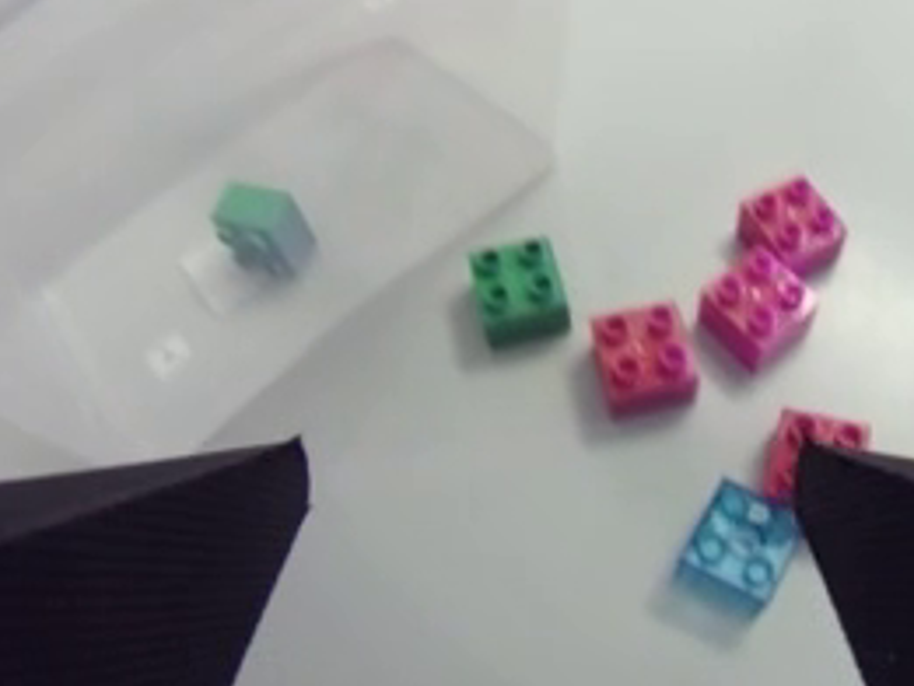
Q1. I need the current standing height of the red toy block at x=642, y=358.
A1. roughly 0.9 inches

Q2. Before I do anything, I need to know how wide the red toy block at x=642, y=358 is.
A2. roughly 1.2 inches

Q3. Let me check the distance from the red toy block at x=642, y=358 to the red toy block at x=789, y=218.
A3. roughly 3.3 inches

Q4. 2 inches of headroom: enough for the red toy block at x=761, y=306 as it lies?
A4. yes

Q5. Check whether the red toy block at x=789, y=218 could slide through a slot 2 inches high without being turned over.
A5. yes

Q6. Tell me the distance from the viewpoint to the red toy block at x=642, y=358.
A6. roughly 10.5 inches

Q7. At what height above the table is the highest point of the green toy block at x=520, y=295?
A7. roughly 0.9 inches

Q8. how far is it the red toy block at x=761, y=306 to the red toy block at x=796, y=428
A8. roughly 1.8 inches

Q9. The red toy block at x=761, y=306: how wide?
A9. roughly 1.4 inches

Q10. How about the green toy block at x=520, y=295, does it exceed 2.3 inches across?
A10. no

